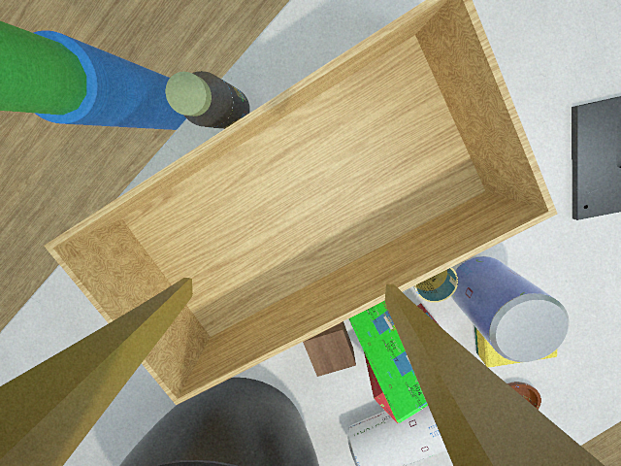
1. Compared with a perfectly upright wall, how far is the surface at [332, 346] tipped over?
90°
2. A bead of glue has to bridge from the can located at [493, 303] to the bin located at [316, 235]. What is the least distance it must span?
6.3 centimetres
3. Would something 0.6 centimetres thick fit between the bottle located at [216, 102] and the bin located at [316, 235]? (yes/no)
yes
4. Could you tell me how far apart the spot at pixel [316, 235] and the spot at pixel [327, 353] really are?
14.7 centimetres
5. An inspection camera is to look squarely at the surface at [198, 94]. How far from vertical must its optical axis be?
0°
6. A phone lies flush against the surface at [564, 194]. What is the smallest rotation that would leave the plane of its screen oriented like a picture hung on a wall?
90°
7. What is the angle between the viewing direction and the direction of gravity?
16°
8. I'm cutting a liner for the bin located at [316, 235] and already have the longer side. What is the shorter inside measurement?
18.6 centimetres
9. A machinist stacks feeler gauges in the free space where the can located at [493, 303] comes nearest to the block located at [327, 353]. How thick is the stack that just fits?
14.0 centimetres
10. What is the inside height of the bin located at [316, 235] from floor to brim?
11.0 centimetres
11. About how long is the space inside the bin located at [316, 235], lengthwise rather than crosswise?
38.7 centimetres
